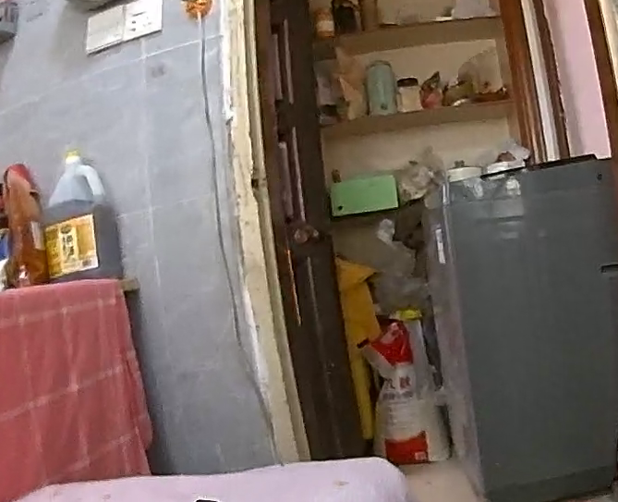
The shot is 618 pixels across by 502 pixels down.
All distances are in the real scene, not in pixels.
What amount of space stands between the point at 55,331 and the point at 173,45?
1.854 ft

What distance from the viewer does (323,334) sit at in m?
1.752

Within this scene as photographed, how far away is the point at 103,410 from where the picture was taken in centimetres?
82.3

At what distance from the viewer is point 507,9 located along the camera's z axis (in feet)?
6.801

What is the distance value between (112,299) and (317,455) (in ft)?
1.599

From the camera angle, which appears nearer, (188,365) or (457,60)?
(188,365)

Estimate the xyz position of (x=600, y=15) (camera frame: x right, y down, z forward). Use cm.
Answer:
(52.3, -48.1, 93.2)

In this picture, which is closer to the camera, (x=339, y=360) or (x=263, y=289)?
(x=263, y=289)

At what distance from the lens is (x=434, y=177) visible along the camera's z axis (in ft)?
6.842

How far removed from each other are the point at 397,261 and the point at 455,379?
586 mm

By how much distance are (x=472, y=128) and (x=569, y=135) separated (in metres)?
0.442

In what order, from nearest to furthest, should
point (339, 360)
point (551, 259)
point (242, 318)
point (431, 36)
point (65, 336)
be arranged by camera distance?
point (65, 336) → point (242, 318) → point (551, 259) → point (339, 360) → point (431, 36)

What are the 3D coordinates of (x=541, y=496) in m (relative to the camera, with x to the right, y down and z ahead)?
(0.560, 0.608, 1.225)

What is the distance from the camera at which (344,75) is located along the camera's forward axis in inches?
88.43

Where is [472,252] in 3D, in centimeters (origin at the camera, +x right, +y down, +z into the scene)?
(37.0, 0.1, 125.8)

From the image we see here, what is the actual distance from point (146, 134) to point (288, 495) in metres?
0.755

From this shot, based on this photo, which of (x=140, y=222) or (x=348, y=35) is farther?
(x=348, y=35)

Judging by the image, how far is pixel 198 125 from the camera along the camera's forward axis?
1.007m

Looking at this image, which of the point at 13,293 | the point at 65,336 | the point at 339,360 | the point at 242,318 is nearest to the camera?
the point at 13,293

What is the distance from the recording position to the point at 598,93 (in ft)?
4.894

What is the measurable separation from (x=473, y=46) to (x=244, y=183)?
1630mm

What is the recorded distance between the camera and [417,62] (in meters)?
2.256

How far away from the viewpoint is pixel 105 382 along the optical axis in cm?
84.3
